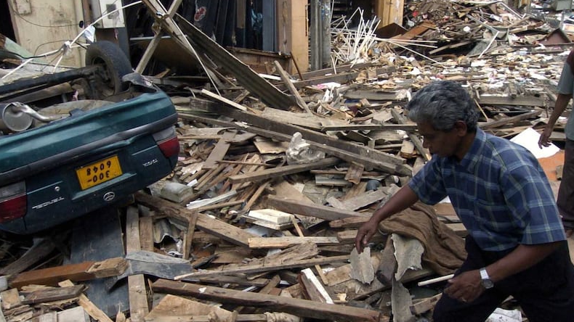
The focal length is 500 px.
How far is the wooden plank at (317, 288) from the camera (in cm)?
378.9
